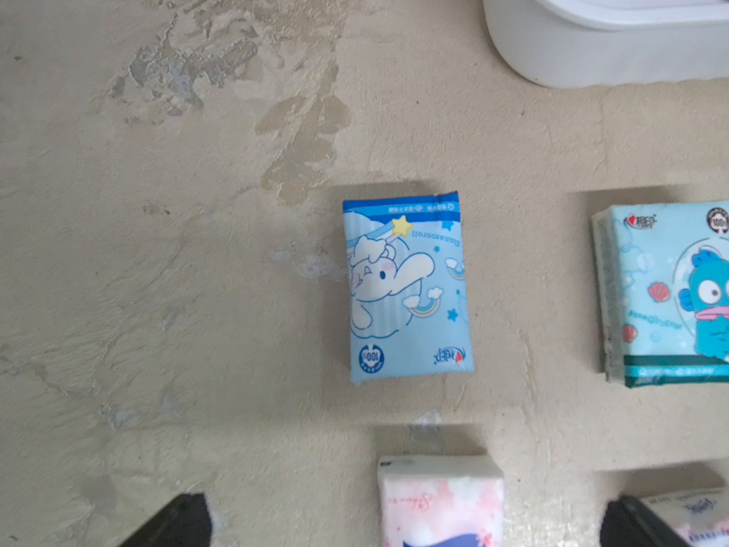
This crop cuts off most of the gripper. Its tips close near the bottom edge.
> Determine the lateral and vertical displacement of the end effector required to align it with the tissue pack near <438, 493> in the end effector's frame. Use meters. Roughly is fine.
Right by 0.01 m, down by 0.05 m.
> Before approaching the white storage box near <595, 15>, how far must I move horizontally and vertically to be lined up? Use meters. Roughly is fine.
Right by 0.07 m, up by 0.10 m.
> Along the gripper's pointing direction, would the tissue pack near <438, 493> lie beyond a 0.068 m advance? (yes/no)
No.
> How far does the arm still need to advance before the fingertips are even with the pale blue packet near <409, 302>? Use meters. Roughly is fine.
0.08 m.
